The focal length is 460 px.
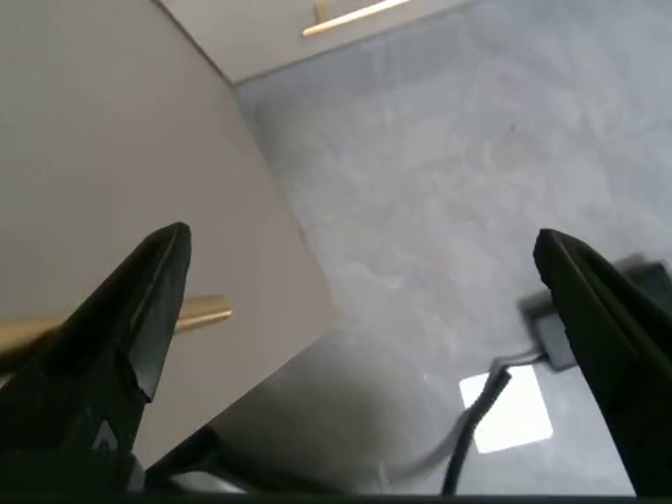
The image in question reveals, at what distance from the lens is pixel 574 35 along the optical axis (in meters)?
0.739

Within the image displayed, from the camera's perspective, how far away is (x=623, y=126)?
734mm

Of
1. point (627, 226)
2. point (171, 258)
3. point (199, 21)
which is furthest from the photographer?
point (627, 226)

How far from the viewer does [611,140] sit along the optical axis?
738 mm

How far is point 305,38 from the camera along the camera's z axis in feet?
2.041

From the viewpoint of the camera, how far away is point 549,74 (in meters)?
0.746

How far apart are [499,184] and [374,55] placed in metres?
0.296

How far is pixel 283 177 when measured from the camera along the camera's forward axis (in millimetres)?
795

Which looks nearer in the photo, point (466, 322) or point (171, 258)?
point (171, 258)

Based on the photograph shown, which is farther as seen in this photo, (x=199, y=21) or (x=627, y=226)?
(x=627, y=226)

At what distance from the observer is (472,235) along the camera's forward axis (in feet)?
2.486

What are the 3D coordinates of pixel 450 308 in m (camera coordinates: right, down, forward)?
(0.186, 0.092, 0.750)

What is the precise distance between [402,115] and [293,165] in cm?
20.3

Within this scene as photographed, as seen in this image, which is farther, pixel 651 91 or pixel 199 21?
pixel 651 91

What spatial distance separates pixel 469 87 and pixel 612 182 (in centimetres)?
27.7

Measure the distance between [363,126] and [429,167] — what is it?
5.14 inches

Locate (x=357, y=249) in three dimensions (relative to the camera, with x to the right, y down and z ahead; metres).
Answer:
(0.036, -0.004, 0.773)

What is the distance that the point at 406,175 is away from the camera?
774 mm

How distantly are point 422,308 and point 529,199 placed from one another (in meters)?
0.253

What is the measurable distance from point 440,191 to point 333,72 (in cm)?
26.9

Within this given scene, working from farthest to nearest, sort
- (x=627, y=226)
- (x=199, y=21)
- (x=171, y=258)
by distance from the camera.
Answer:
(x=627, y=226)
(x=199, y=21)
(x=171, y=258)

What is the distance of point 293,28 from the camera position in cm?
58.9

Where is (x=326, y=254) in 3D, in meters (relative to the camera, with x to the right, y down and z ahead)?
(-0.016, 0.003, 0.777)
